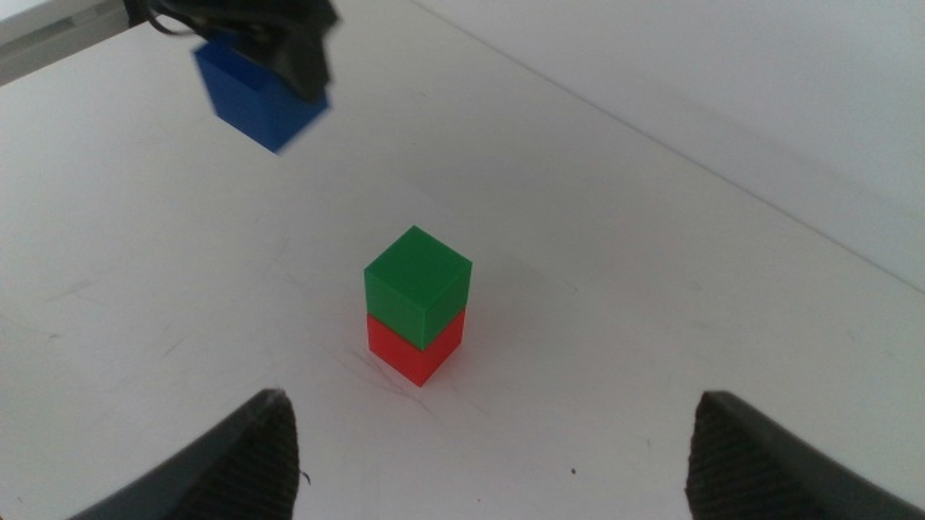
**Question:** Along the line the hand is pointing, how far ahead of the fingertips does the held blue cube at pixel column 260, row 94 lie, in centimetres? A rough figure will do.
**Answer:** 23 centimetres

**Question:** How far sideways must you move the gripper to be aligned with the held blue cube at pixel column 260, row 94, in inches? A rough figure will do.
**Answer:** left: 4 inches

